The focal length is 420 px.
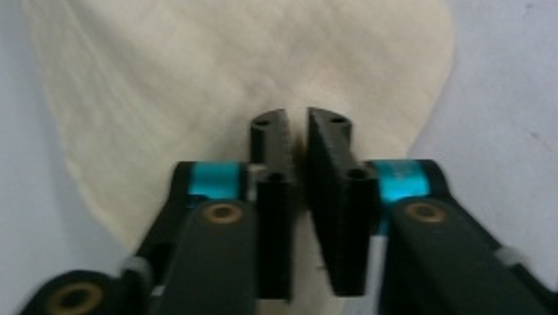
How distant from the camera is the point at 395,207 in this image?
72 mm

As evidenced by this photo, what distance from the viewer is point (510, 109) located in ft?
0.40

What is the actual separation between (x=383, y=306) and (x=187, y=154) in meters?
0.06

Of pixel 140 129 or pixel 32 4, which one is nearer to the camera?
pixel 140 129

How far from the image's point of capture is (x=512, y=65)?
0.13 m

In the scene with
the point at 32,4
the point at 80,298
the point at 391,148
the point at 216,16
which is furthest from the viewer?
the point at 32,4

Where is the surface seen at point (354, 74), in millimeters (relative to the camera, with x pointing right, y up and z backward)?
(19, 21, -109)

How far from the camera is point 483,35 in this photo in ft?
0.43

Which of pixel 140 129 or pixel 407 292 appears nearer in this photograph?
pixel 407 292

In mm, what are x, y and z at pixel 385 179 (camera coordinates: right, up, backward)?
(20, -4, -81)

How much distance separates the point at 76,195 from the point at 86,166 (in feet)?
0.03

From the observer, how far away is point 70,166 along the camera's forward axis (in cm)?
11.6

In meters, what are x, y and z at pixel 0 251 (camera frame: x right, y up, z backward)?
(-0.080, -0.027, -0.118)

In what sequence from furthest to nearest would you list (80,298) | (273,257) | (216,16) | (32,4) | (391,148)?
(32,4), (216,16), (391,148), (273,257), (80,298)

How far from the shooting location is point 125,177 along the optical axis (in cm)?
10.4

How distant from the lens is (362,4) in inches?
4.48

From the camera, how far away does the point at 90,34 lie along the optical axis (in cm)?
12.8

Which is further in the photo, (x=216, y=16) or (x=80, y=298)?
(x=216, y=16)

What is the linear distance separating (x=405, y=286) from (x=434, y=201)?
0.63 inches

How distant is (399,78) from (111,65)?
8.1cm

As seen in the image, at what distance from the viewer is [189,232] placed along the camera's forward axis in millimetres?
64

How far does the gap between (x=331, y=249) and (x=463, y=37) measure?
0.08 metres

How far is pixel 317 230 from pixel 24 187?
92 mm
